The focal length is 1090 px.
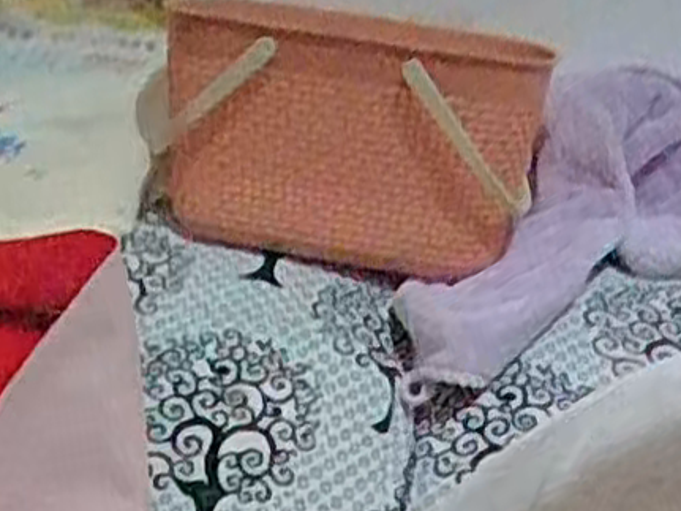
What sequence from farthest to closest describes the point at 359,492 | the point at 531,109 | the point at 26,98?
the point at 26,98
the point at 531,109
the point at 359,492

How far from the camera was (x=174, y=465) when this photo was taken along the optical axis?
66.6 centimetres

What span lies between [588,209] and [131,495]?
0.383 metres

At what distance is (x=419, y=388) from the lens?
0.710 m

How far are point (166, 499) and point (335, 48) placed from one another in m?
0.301

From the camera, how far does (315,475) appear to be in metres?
0.666

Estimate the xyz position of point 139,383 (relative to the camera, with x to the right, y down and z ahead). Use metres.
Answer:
(-0.125, 0.080, 0.682)

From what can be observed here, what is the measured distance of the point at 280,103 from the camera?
731mm

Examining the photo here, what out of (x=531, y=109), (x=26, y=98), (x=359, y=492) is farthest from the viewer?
(x=26, y=98)

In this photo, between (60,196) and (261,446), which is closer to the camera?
(261,446)

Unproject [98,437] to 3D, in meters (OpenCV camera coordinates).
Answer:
(-0.144, 0.109, 0.656)

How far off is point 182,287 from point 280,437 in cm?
13.0

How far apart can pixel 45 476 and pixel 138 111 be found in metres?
0.282

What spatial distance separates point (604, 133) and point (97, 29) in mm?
401

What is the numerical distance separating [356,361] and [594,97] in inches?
11.53

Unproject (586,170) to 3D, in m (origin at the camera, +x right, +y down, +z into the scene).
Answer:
(0.186, -0.064, 0.817)

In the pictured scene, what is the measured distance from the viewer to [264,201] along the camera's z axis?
76.8cm

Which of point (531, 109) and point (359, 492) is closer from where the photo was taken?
point (359, 492)

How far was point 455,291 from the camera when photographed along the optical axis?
0.746 meters

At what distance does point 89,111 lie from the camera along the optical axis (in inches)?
32.11

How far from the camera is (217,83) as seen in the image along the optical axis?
0.726 m

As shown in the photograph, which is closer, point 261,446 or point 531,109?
point 261,446

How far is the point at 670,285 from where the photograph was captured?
0.781 metres
